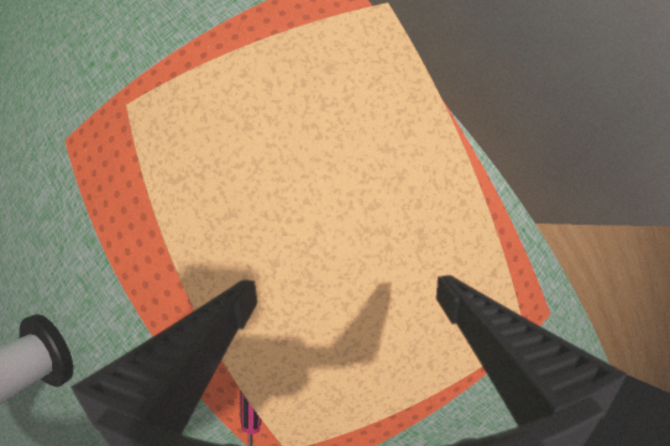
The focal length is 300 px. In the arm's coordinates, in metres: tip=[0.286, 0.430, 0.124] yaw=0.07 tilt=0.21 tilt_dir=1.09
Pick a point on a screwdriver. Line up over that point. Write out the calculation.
Screwdriver: at (249, 419)
Where the gripper would land: (336, 270)
Offset right in the picture ≈ -0.079 m
Offset up in the picture ≈ -0.157 m
Picture right, in the arm's axes = (cos(yaw), sin(yaw)) = (cos(0.07), sin(0.07)) = (0.998, 0.070)
Picture up, in the arm's axes = (-sin(yaw), cos(yaw)) = (-0.070, 0.998)
Move = offset right × picture right + offset up × picture up = -0.079 × (0.998, 0.070) + (-0.157) × (-0.070, 0.998) = (-0.068, -0.162) m
Goal = tip + move = (0.286, 0.430) + (-0.068, -0.162) = (0.218, 0.268) m
Distance to move = √((-0.068)² + (-0.162)²) = 0.176 m
Lined up already (within 0.02 m)? 0.176 ≥ 0.02, so no
